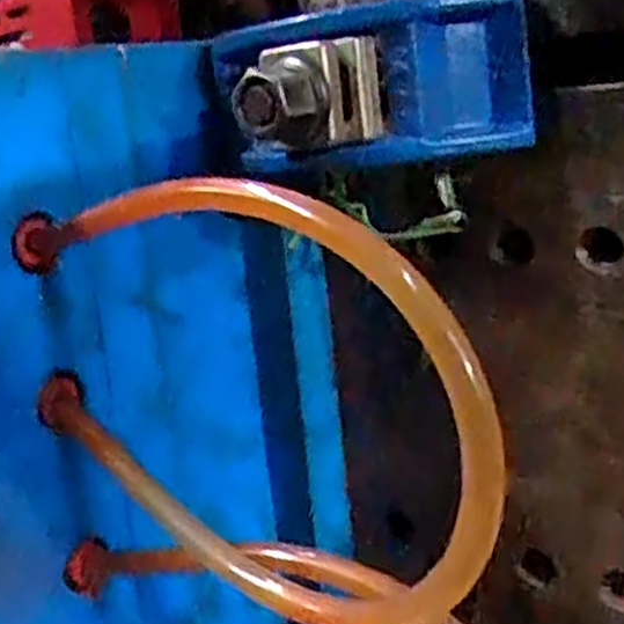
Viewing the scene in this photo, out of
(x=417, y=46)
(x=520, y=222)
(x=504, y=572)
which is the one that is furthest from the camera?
(x=504, y=572)

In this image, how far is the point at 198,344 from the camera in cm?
39.4

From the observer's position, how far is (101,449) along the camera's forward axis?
1.052 feet

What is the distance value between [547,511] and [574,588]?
0.110ft

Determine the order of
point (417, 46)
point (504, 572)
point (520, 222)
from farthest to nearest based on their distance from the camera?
1. point (504, 572)
2. point (520, 222)
3. point (417, 46)

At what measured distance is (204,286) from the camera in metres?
0.389

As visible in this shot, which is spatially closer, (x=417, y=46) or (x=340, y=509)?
(x=417, y=46)

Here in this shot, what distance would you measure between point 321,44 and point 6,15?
17.0 cm

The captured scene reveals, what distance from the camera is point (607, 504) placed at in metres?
0.369

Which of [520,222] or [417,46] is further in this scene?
[520,222]

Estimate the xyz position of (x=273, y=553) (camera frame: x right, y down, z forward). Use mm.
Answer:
(-14, 84, 315)

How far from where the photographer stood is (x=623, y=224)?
1.084 feet

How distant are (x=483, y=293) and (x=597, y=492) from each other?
0.090 meters

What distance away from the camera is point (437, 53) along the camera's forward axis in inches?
12.72

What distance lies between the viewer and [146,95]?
0.355 metres

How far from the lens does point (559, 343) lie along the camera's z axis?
363 millimetres

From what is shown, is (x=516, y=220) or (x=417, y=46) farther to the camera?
(x=516, y=220)

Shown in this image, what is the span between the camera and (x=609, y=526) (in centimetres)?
37.0

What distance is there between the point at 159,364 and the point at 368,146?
132 millimetres

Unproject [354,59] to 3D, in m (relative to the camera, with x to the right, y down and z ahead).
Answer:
(0.016, -0.092, 0.316)

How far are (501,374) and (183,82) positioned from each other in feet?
0.605

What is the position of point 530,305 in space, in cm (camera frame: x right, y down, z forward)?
(8.7, -0.3, 36.3)

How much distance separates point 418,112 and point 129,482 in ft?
0.565
